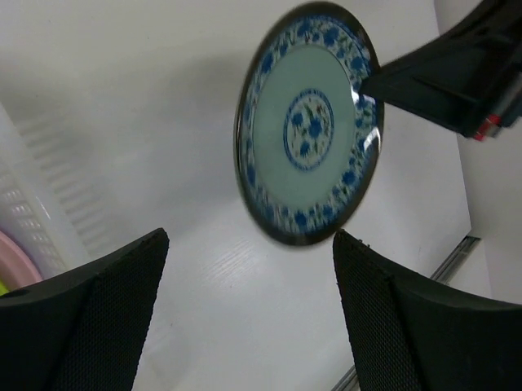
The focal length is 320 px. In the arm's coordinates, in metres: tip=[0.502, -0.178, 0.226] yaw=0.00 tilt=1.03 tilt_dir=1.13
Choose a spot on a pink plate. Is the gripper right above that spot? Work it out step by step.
Pink plate: at (19, 273)
Spot straight below the gripper: (137, 215)
Offset right in the picture ~ -0.093 m
Offset up in the picture ~ -0.036 m
Picture right, in the arm's axes = (cos(yaw), sin(yaw)) = (cos(0.00), sin(0.00)) = (1.000, 0.000)
Picture up, in the arm's axes = (-sin(yaw), cos(yaw)) = (0.000, 1.000)
Move = offset right * picture right + offset up * picture up = -0.093 * (1.000, 0.000) + (-0.036) * (0.000, 1.000) = (-0.093, -0.036) m
Goal = tip + move = (0.502, -0.178) + (-0.093, -0.036) = (0.409, -0.214) m
Length of the move = sqrt((-0.093)**2 + (-0.036)**2) = 0.100 m
Lined up (within 0.02 m)? 0.100 >= 0.02, so no
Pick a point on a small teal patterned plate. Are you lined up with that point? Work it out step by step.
Small teal patterned plate: at (307, 138)
Spot straight below the gripper: (137, 215)
Offset right in the picture ~ 0.072 m
Offset up in the picture ~ 0.059 m
Picture right, in the arm's axes = (cos(yaw), sin(yaw)) = (cos(0.00), sin(0.00)) = (1.000, 0.000)
Picture up, in the arm's axes = (-sin(yaw), cos(yaw)) = (0.000, 1.000)
Move = offset right * picture right + offset up * picture up = 0.072 * (1.000, 0.000) + 0.059 * (0.000, 1.000) = (0.072, 0.059) m
Goal = tip + move = (0.502, -0.178) + (0.072, 0.059) = (0.574, -0.119) m
Length of the move = sqrt(0.072**2 + 0.059**2) = 0.093 m
Lined up (within 0.02 m)? 0.093 >= 0.02, so no
